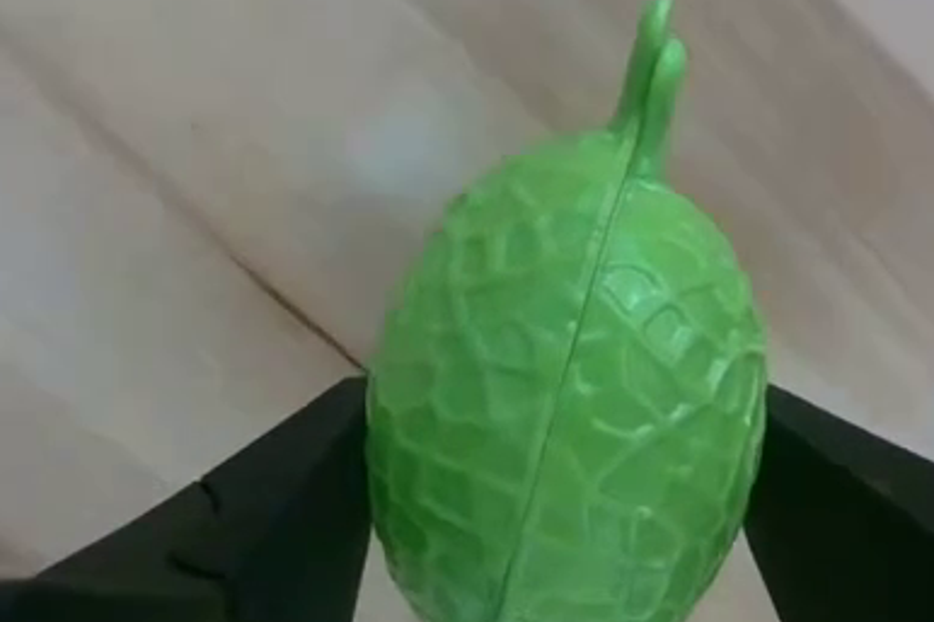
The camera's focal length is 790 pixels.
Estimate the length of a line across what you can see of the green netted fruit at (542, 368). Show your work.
Actual size ≈ 4.6 cm
Opposite edges: (365, 418), (755, 310)
Apparent size = sqrt((755 - 365)^2 + (418 - 310)^2) = 405 px
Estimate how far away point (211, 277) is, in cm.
13.0
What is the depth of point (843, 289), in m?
0.129
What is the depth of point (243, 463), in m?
0.077
